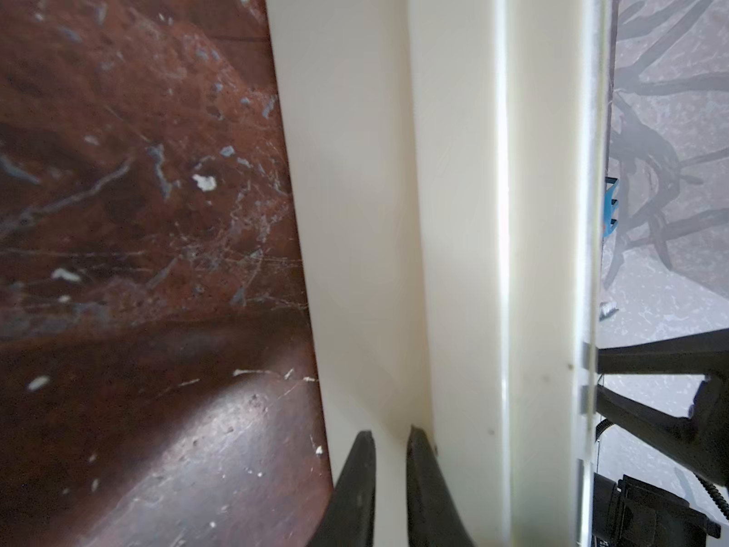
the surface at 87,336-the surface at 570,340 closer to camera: the surface at 570,340
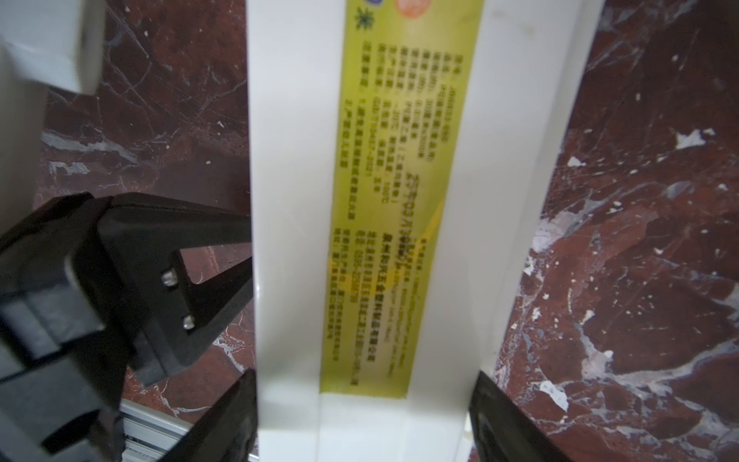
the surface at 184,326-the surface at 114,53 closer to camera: the surface at 184,326
